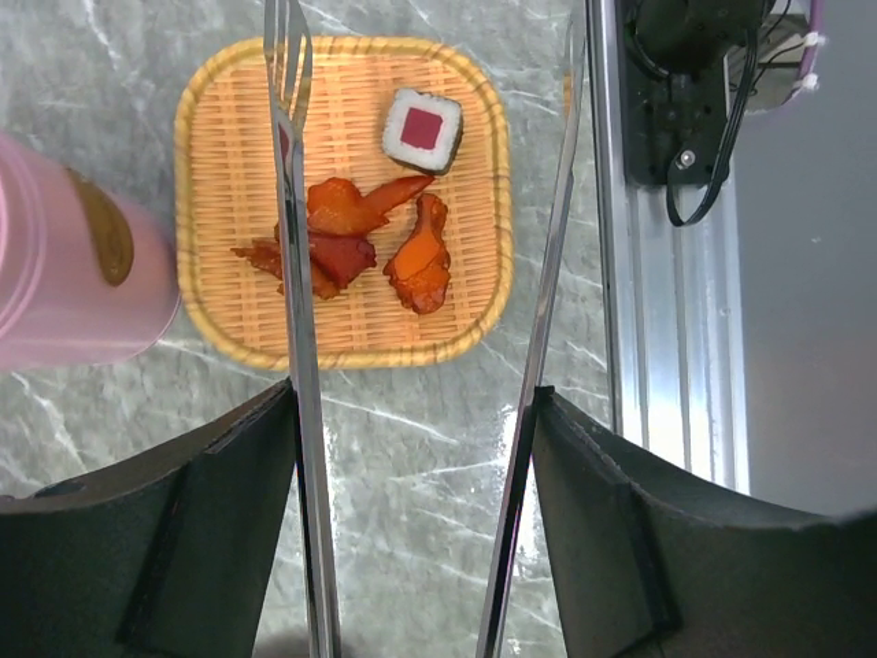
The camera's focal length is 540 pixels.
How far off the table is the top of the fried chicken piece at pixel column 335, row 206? It reaches 0.9 inches.
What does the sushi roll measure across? Maybe 1.7 inches.
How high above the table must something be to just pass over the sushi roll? Its top is 1.5 inches up.
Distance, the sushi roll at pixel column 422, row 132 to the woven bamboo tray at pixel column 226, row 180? That's roughly 4.8 inches.
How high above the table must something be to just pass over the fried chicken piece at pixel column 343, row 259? It reaches 1.2 inches.
